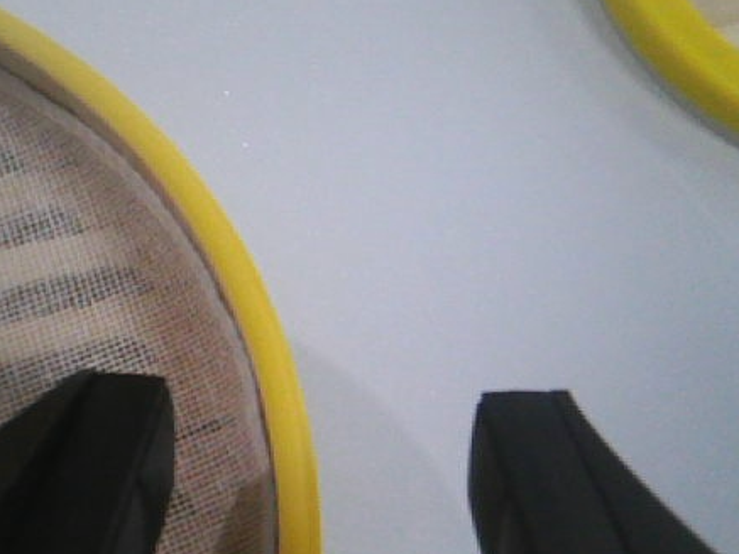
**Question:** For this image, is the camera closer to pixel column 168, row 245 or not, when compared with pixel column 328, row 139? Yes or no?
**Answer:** yes

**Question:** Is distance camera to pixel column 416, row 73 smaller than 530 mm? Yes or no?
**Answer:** yes

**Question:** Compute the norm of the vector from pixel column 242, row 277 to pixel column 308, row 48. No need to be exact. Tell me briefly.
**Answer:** Just about 134 mm.

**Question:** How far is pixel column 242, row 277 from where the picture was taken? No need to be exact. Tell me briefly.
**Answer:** Close to 178 mm.

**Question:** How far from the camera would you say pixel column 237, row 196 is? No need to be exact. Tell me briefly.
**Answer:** 267 mm from the camera.

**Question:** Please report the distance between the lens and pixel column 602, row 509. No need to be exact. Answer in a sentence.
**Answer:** I'd estimate 89 mm.

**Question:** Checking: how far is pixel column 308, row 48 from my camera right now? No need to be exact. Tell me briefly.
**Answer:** 285 mm from the camera.

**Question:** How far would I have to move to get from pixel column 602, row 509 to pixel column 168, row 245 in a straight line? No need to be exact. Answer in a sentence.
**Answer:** The distance is about 127 mm.

